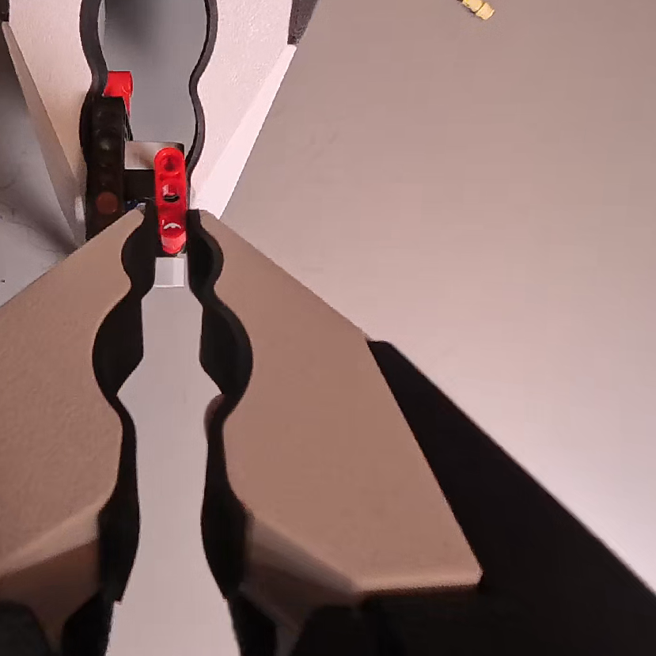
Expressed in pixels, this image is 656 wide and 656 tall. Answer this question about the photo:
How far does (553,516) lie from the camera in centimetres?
8.0

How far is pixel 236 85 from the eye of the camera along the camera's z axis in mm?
155

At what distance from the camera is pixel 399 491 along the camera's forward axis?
0.08 meters

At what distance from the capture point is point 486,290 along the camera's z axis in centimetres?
27.2

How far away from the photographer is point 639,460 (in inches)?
11.46

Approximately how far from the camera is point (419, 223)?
0.867 ft

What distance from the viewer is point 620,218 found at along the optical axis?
286mm

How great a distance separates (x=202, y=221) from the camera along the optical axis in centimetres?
12.3
